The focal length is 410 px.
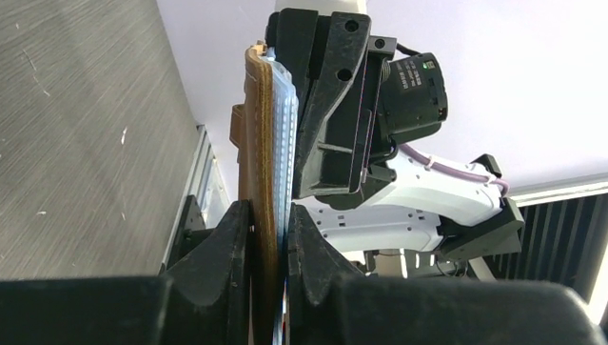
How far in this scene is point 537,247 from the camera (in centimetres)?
342.9

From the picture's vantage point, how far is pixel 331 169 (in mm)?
231

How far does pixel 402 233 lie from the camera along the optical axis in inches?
20.90

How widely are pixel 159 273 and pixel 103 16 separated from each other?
291mm

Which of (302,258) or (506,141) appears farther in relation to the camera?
(506,141)

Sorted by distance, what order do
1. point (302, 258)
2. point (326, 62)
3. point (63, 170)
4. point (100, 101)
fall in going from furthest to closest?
1. point (100, 101)
2. point (63, 170)
3. point (326, 62)
4. point (302, 258)

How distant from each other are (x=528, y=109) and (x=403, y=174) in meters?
0.56

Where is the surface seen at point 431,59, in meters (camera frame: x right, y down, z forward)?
(0.095, -0.085, 0.313)

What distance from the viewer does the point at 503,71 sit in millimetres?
783

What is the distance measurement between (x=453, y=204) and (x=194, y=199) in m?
0.36

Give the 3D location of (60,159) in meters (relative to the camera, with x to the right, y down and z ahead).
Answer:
(-0.191, -0.010, 0.308)

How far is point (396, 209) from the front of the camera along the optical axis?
54.2 cm

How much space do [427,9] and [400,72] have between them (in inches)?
18.19

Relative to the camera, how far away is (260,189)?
0.361ft

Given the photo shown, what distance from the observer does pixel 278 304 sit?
0.11m

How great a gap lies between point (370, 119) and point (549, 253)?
3.68 meters

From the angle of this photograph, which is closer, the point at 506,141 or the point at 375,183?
the point at 375,183

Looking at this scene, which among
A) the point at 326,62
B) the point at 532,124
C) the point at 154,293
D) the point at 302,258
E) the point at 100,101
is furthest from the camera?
the point at 532,124

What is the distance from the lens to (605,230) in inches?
111.30

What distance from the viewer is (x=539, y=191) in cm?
93.1

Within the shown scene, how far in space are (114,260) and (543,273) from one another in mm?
3778

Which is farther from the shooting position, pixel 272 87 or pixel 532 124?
pixel 532 124

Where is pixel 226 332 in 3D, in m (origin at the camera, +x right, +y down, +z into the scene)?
(-0.012, 0.024, 0.061)
